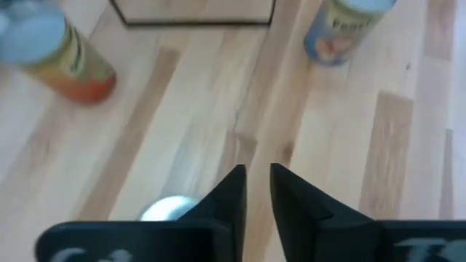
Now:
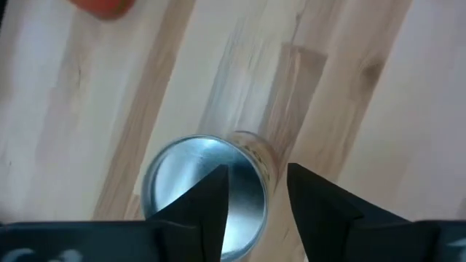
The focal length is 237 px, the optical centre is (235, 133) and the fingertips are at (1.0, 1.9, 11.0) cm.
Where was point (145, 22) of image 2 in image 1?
[119, 111]
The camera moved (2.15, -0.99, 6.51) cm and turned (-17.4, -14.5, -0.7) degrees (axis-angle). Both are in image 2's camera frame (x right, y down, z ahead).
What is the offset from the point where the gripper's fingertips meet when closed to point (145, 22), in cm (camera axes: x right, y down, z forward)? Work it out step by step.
Same point in image 1: (119, 111)
Lens distortion: small
With the camera's turn undone = (119, 111) rotated by (17.4, 14.5, 0.7) degrees = (182, 38)
Parallax in x = 182 − 145 = 37 px
Pixels from centre = 182 − 235 = -53 px
Depth = (focal length × move right − pixels from centre × move ahead) ÷ parallax = (237 × 2.15 − (-53) × 6.51) ÷ 37 = (509.55 − (-345.03)) ÷ 37 = 854.58 ÷ 37 = 23.1 cm
Right of the camera = (x − centre x) × depth ÷ focal length = (145 − 235) × 23.1 ÷ 237 = -8.8 cm
Down from the camera = (y − centre y) × depth ÷ focal length = (22 − 133) × 23.1 ÷ 237 = -10.8 cm
From the fingertips = (right, down, depth) − fingertips = (-8.8, -10.8, 23.1) − (1.0, 1.9, 11.0) = (-9.8, -12.7, 12.1) cm
Between the fingers? no
